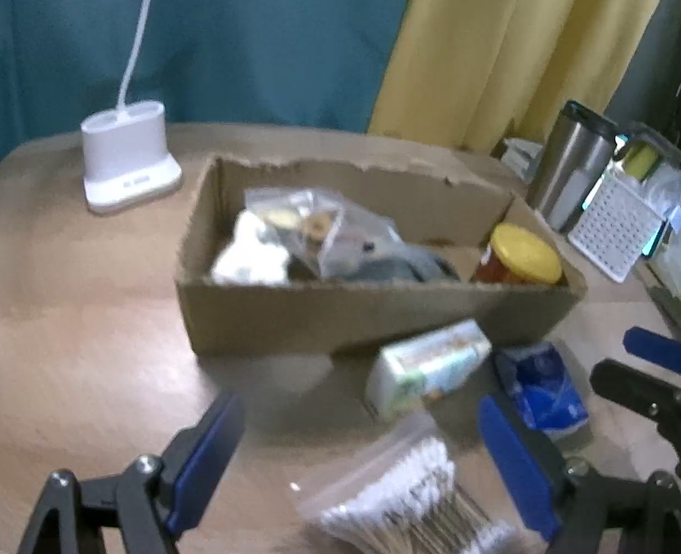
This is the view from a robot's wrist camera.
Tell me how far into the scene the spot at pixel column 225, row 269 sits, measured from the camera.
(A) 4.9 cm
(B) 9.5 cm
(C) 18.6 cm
(C)
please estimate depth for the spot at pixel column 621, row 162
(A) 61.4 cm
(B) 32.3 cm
(B)
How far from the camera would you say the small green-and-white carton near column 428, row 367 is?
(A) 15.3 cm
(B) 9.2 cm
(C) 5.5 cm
(A)
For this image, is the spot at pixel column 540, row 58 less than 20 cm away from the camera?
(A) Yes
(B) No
(B)
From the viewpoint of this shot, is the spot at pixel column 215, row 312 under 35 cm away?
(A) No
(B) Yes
(B)
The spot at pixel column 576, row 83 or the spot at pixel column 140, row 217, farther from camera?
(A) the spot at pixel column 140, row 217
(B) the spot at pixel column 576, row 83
(B)
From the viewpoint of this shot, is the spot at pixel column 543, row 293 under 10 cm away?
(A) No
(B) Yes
(A)
